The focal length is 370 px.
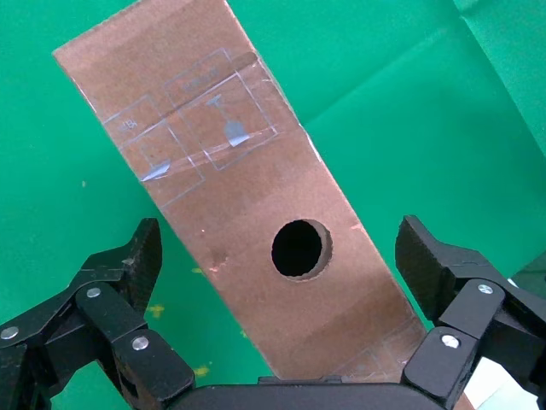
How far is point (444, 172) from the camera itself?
387mm

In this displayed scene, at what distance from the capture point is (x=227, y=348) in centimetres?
36.3

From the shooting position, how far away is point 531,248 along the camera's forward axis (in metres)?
0.422

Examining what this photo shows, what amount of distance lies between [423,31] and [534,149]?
0.577ft

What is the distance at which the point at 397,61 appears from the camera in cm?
36.0

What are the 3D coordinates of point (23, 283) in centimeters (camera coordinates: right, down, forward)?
(-22.1, 6.9, 31.4)

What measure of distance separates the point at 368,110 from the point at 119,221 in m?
0.253

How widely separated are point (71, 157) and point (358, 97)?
0.869 feet

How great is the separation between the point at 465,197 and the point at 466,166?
3.3cm

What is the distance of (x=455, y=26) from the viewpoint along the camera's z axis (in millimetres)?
367

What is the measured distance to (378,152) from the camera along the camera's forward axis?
36.9 cm

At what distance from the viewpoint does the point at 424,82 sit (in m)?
0.369

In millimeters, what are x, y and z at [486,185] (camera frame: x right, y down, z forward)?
(224, -20, 400)

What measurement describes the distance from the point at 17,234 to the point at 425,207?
1.268 ft

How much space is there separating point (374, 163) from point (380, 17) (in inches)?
5.31

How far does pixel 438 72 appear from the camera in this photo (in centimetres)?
37.0

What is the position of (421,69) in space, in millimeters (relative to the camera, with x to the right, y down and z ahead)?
(142, -131, 366)

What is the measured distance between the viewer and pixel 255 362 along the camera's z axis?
1.211 ft
